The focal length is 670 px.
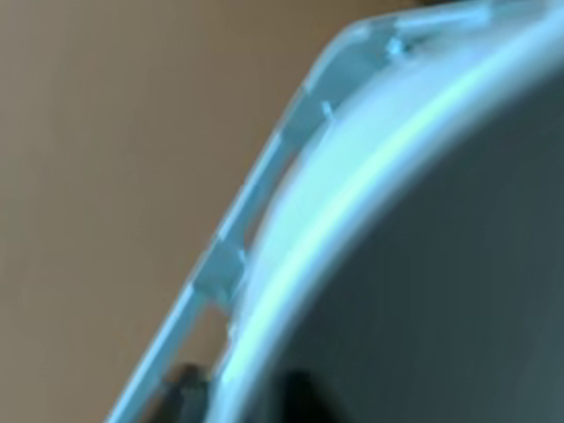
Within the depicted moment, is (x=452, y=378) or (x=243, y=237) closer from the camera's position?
(x=452, y=378)

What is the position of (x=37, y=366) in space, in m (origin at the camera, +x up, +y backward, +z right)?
(-0.113, -0.487, -0.179)

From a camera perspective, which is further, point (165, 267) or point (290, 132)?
point (165, 267)

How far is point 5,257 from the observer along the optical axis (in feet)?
1.532

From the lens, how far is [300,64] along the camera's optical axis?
1.785ft

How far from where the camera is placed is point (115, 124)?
48.8 cm

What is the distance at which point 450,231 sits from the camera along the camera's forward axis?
124 millimetres

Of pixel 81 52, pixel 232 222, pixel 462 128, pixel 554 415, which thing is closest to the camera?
pixel 462 128

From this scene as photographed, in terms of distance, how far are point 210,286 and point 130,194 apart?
16.1 centimetres

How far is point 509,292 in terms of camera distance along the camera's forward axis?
0.131 metres

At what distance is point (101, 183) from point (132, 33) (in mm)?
114

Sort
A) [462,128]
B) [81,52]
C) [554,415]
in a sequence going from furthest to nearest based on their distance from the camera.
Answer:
[81,52] > [554,415] > [462,128]

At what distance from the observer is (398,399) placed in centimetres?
13.1

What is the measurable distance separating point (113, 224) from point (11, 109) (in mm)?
111

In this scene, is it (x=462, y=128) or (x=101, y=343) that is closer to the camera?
(x=462, y=128)

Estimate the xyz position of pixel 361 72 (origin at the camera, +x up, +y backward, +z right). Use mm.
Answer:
(76, -364, 43)

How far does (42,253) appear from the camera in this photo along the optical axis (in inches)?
18.79

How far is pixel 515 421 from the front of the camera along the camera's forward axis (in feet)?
0.452

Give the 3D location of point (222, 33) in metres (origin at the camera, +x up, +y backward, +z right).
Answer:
(0.140, -0.515, -0.047)

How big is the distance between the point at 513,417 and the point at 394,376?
1.08 inches

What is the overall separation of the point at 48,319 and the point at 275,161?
0.750 feet

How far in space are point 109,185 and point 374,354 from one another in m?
0.394

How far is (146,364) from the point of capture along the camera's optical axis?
363 mm
